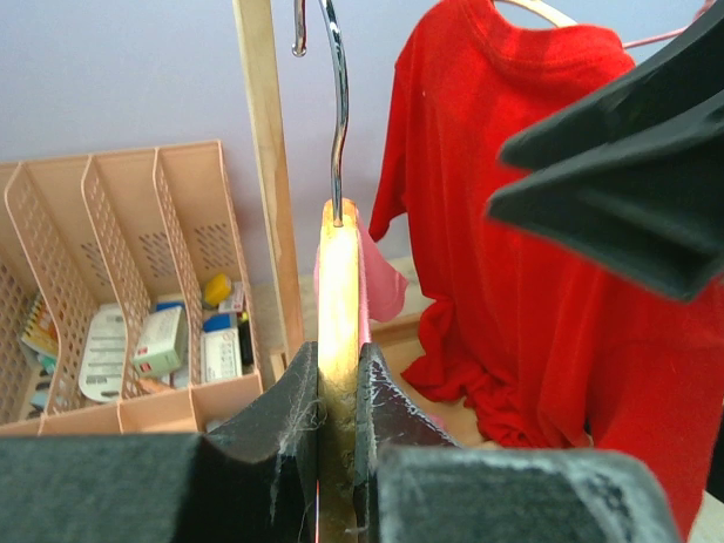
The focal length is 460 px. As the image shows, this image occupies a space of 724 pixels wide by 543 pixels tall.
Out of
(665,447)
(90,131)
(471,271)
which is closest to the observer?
(665,447)

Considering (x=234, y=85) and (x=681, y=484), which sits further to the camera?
(x=234, y=85)

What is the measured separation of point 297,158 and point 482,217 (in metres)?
0.361

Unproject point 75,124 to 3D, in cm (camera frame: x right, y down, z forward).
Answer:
(-36.0, -18.4, 57.5)

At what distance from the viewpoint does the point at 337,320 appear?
0.390ft

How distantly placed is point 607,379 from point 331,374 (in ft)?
1.076

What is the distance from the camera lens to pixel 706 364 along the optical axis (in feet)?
0.789

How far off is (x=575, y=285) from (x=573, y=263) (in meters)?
0.017

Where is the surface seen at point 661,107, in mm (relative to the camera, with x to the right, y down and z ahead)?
(118, -65, 177)

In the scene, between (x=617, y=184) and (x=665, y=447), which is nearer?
(x=617, y=184)

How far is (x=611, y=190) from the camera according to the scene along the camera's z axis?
15.7 cm

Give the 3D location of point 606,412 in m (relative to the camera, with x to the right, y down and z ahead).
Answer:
(0.209, 0.121, 0.384)

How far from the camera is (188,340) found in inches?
26.25

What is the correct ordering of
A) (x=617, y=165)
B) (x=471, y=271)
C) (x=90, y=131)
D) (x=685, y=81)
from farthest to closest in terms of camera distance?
1. (x=90, y=131)
2. (x=471, y=271)
3. (x=685, y=81)
4. (x=617, y=165)

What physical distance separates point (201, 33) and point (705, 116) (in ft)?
1.837

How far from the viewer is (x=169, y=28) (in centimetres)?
53.5

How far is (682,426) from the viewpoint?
0.903 ft

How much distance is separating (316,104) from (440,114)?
269 mm

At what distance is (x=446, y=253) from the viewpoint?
0.573 m

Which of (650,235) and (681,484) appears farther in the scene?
(681,484)

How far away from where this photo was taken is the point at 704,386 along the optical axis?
250 millimetres

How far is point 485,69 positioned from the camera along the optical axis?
14.06 inches

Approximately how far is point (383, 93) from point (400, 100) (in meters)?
0.185
